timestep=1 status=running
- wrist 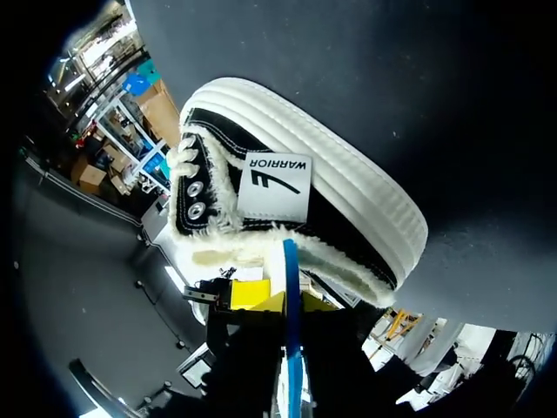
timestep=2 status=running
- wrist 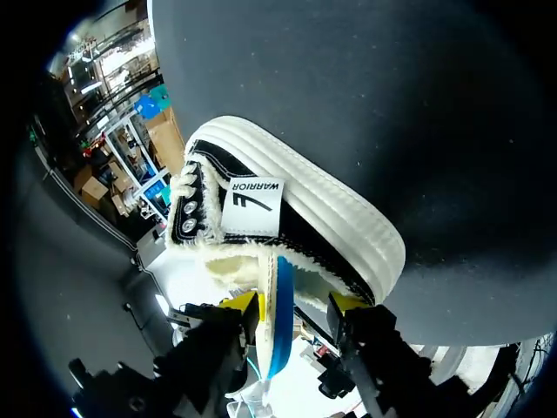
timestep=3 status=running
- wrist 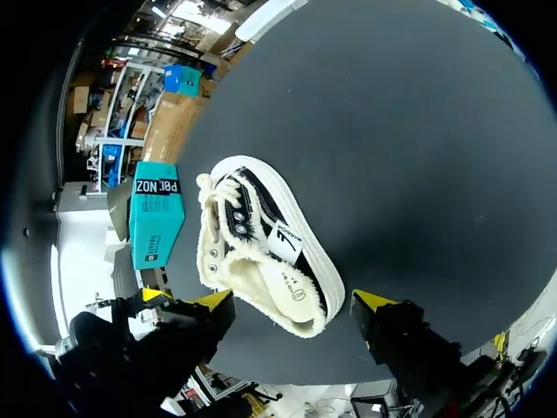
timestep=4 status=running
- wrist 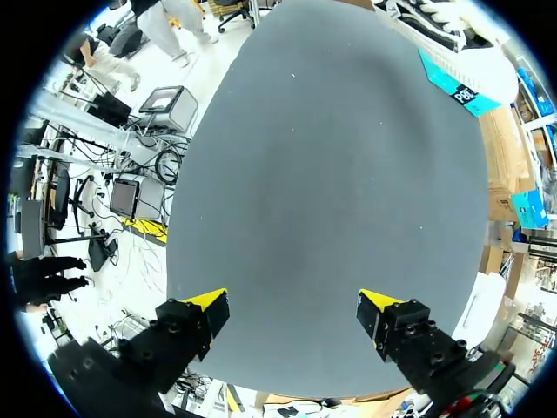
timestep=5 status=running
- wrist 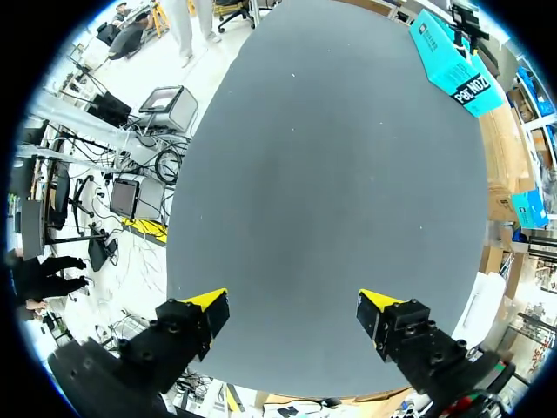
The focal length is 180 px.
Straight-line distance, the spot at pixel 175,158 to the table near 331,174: 1014 millimetres.
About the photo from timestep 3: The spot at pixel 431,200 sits 134 millimetres from the camera.
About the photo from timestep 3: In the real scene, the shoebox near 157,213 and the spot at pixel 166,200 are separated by 57 millimetres, point to point.
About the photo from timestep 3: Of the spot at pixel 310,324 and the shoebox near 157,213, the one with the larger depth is the shoebox near 157,213.
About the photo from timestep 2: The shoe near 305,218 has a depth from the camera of 103 millimetres.
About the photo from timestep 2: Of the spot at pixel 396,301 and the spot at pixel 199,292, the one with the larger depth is the spot at pixel 199,292.
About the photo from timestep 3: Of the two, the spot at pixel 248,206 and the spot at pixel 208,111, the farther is the spot at pixel 208,111.
